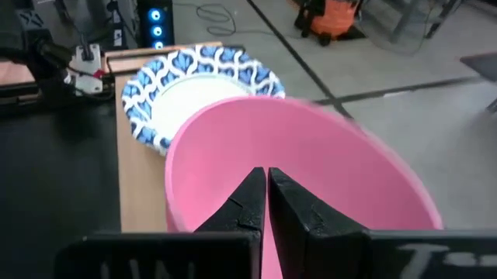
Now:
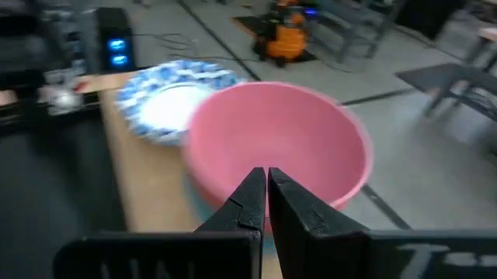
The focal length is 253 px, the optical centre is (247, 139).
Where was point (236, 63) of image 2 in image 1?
[275, 39]
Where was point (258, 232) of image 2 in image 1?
on the gripper
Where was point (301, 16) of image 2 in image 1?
out of view
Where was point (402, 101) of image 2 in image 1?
[462, 91]
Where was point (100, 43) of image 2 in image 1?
[137, 13]
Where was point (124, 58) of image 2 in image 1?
[163, 30]
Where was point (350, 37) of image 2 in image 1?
[409, 13]
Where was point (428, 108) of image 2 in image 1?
[492, 100]
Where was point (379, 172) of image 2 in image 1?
[422, 170]
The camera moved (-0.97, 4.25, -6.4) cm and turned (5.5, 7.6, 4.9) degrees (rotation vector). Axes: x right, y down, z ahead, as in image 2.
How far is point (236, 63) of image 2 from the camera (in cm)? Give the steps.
Same point in image 1: (275, 39)
Lens distortion: small
Without the rotation = (275, 39) rotated by (-5.5, -7.6, -4.9) degrees = (234, 66)
Disparity in y = 66 − 63 = 3 px, too small to triangulate
Depth by eye ≈ 271.0 cm
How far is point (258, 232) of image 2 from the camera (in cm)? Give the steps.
Same point in image 1: it moves with the camera, so can't triangulate
Depth by eye ≈ 5.8 cm
